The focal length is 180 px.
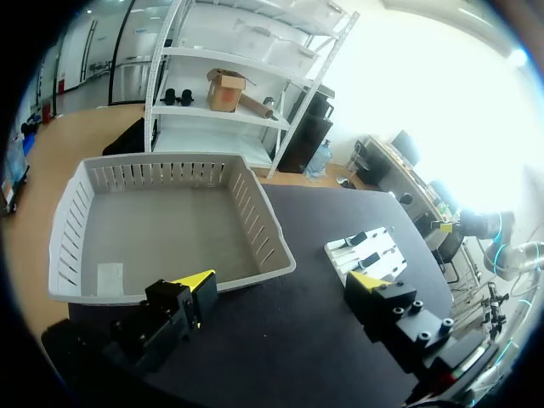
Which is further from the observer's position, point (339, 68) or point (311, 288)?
point (339, 68)

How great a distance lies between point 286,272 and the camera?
8.21 inches

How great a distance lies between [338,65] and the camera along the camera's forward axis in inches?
55.53

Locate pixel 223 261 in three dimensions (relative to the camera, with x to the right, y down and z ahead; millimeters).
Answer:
(-87, 82, 258)

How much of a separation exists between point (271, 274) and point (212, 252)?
113 mm

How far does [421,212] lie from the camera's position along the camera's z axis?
191.1 centimetres

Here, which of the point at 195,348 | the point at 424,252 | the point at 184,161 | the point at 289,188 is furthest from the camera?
the point at 424,252

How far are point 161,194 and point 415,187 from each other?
7.939 feet

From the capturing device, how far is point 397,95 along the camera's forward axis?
1851 mm

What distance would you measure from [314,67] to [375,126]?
1433 mm

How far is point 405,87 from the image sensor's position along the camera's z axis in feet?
5.734

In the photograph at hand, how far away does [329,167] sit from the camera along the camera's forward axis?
252.4 cm

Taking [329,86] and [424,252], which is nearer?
[424,252]

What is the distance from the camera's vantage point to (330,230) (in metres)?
0.409

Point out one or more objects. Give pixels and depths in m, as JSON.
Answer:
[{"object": "board", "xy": [361, 246], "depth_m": 0.409}, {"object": "box", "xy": [264, 230], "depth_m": 0.266}]

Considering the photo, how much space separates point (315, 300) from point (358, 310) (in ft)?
0.697

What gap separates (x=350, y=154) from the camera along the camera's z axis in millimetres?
2604

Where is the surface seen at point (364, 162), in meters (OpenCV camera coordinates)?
(1.116, -0.602, 2.145)
